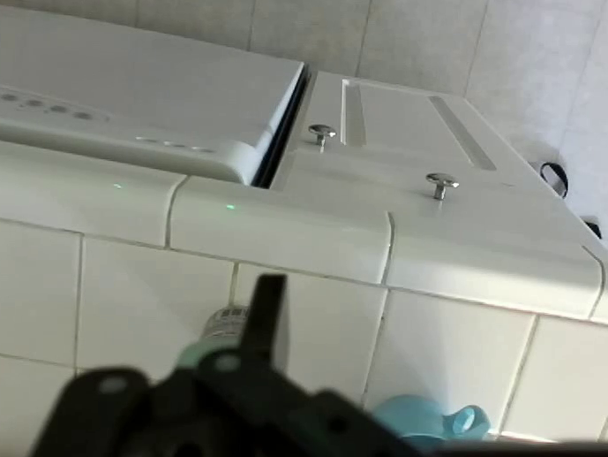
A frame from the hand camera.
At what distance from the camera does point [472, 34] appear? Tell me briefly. The range from the camera to point [472, 34] is 1.2 metres.
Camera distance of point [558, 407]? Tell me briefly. The range from the camera to point [558, 407] is 0.5 metres.
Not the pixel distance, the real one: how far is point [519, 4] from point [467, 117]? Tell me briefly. Going straight from point [519, 4] to point [467, 117] covers 0.4 metres.
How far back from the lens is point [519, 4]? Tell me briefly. The camera depth at point [519, 4] is 1.2 metres.
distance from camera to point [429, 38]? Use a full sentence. From the viewpoint of this photo, point [429, 38] is 1.3 metres away.
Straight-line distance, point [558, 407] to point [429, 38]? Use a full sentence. The actual distance between point [558, 407] and point [429, 38] is close to 0.9 metres.
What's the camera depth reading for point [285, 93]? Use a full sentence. From the viewpoint of this photo, point [285, 93] is 0.9 metres away.
